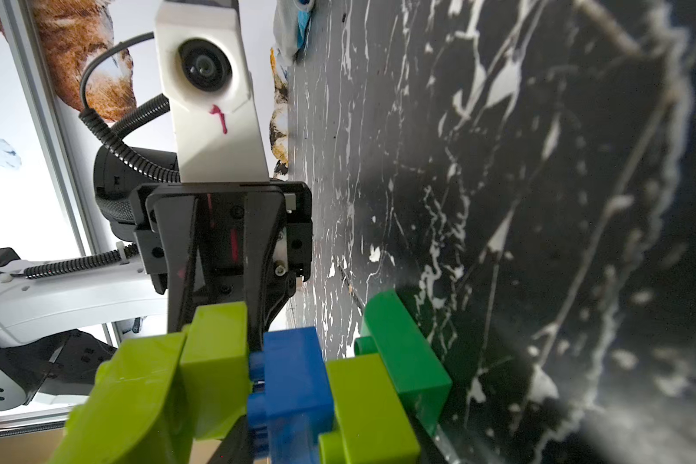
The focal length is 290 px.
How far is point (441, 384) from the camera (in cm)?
7.5
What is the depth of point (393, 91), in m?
0.105
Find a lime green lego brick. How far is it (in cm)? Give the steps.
Position in the image: (216, 351)
Endpoints: (180, 373), (248, 369)
Size in the image = √((248 - 180)² + (373 - 369)²) = 68 px
Actual size ≈ 1.8 cm
Depth = focal length · actual size / size in the image = 290 · 1.8 / 68 = 7.7 cm
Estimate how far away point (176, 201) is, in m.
0.136
